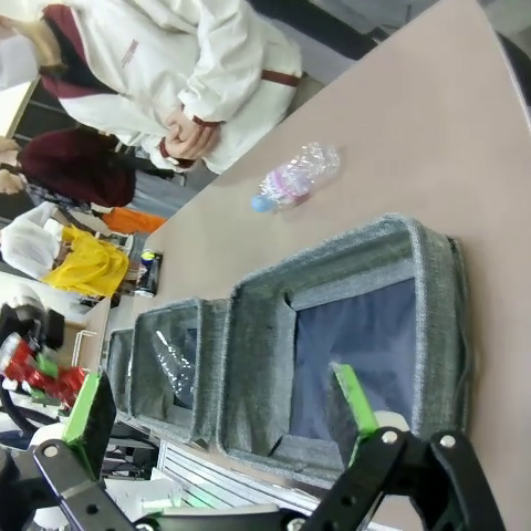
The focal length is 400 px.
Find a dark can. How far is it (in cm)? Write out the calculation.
Location: (147, 282)
Edges: (145, 297), (153, 251)
Apparent size = √((153 - 145)² + (297 - 251)²) = 47 px
Real size ≈ 13.2 cm
Distance from the camera = focal length × real size / apparent size = 400 × 13.2 / 47 = 112.3 cm
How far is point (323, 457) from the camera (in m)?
0.400
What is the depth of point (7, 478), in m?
0.084
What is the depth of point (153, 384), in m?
0.813
